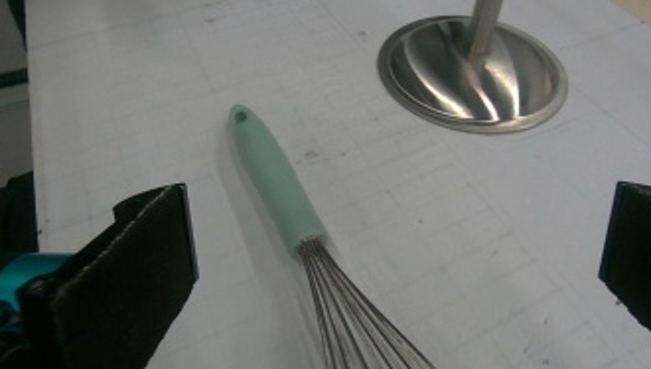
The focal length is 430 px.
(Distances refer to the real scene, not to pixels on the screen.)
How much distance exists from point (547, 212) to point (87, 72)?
348 millimetres

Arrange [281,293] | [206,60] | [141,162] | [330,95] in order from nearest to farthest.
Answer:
[281,293]
[141,162]
[330,95]
[206,60]

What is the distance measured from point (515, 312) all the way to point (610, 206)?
9.9 cm

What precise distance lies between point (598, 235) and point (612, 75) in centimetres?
16.2

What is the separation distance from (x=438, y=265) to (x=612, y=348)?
0.295 ft

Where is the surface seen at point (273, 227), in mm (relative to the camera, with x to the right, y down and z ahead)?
(-29, 25, 248)

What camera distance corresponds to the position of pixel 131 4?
15.98 inches

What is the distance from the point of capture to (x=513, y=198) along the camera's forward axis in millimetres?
255

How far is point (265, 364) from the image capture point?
0.662 ft

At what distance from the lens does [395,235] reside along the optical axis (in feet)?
0.793

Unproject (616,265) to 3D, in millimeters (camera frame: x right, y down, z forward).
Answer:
(61, 17, 86)

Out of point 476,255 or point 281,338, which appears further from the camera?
point 476,255

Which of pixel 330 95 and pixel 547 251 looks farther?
pixel 330 95

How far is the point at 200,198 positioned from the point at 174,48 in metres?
0.162

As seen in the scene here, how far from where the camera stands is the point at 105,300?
65 mm

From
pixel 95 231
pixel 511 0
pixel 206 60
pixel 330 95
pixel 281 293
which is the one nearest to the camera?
pixel 281 293

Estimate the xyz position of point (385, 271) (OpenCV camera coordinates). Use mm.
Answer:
(32, 46, 228)

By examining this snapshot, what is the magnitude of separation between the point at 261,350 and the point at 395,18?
0.995 ft

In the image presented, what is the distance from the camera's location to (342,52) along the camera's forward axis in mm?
351

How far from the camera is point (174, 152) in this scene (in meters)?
0.287

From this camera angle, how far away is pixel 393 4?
396 millimetres

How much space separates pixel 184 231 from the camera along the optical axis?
8.8cm
